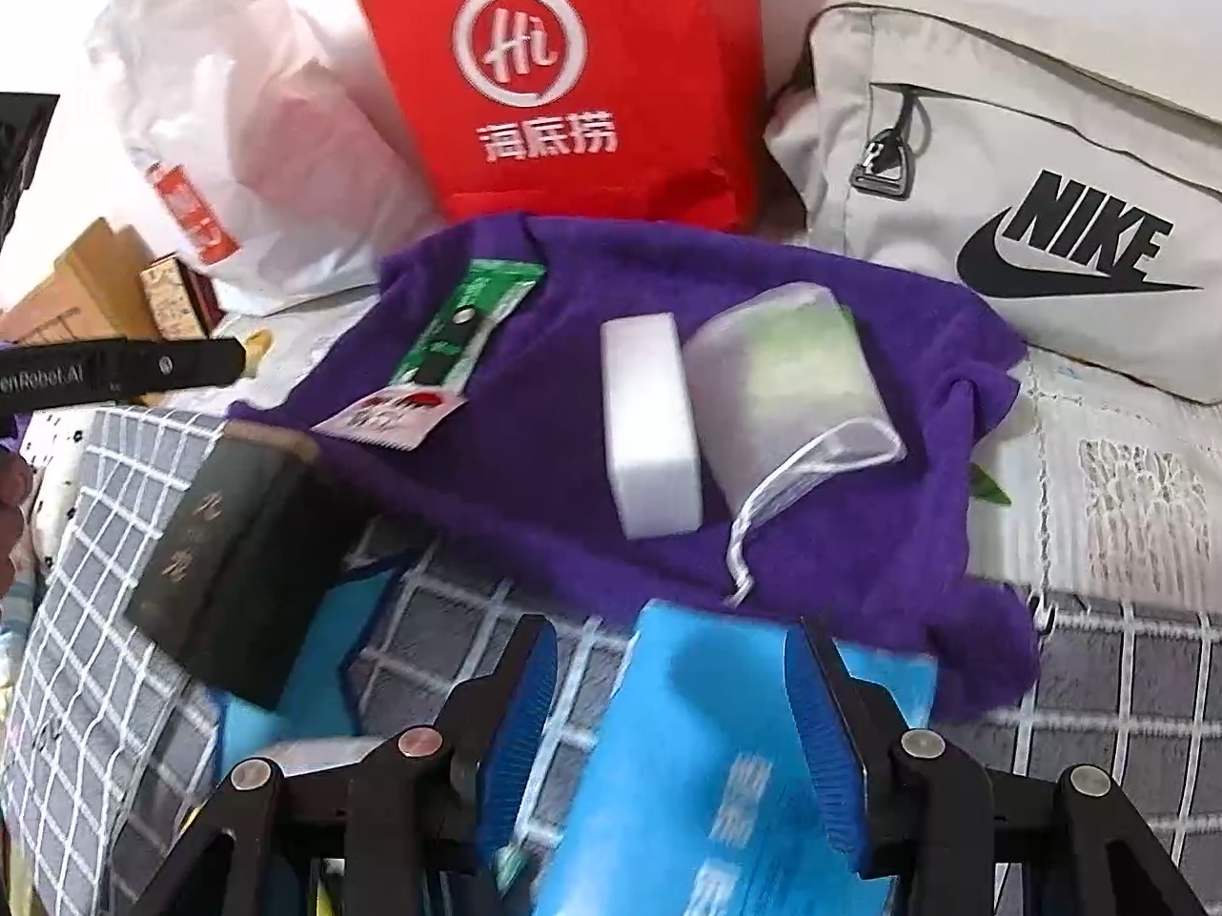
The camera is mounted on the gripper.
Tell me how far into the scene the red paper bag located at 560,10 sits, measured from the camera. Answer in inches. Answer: 9.4 in
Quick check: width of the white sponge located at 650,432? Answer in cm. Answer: 3.1 cm
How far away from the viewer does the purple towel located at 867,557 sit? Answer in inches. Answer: 8.6 in
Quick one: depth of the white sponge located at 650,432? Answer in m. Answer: 0.208 m
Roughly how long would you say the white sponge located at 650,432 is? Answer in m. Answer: 0.091 m
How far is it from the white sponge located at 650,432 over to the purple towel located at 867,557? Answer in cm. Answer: 9.7 cm
